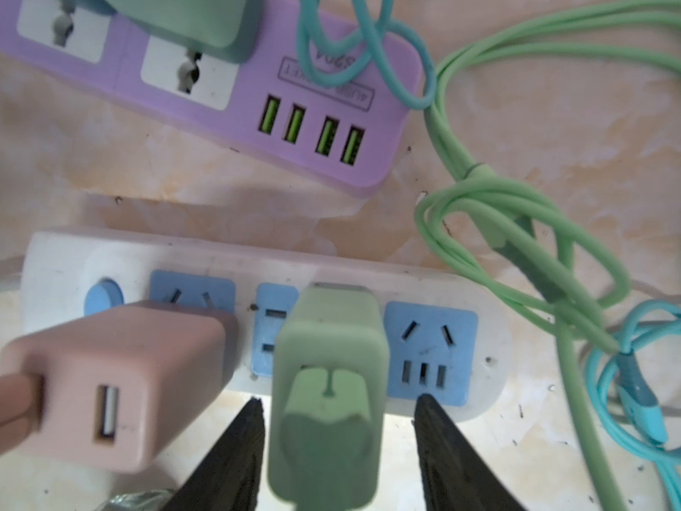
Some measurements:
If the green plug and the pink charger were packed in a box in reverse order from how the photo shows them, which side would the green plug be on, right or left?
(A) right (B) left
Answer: (B) left
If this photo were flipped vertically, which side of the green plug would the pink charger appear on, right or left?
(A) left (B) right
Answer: (A) left
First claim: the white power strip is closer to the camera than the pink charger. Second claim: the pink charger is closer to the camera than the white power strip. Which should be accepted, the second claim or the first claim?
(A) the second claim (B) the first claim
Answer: (A) the second claim
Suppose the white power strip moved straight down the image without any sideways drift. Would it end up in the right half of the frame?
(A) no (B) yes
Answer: (A) no
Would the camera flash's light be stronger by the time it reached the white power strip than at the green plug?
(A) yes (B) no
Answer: (B) no
